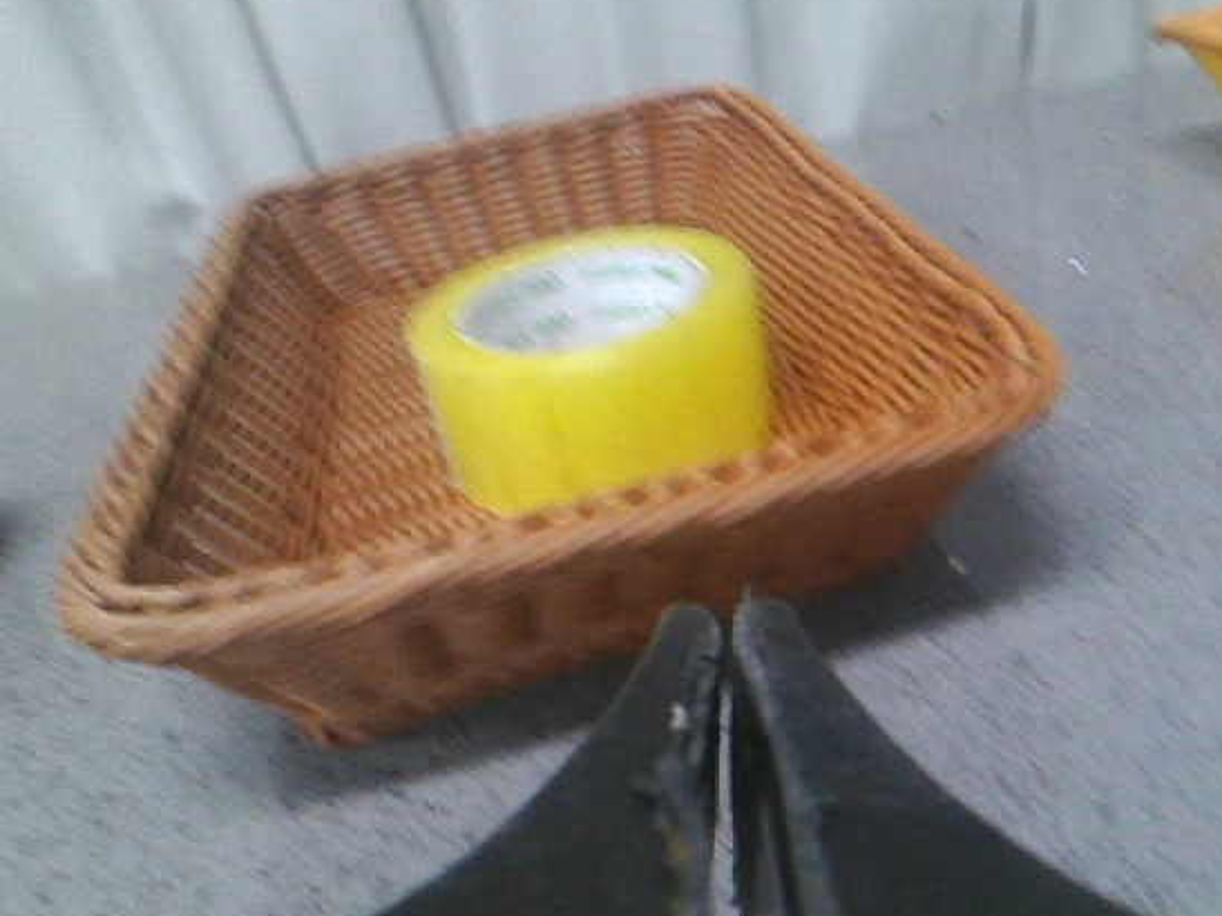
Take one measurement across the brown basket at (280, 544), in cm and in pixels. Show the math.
True size ≈ 24.3 cm
Opposite edges: (73, 545), (954, 256)
Apparent size = sqrt((954 - 73)^2 + (545 - 256)^2) = 927 px
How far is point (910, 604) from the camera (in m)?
0.300
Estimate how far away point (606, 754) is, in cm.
8.1
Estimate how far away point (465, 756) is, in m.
0.277
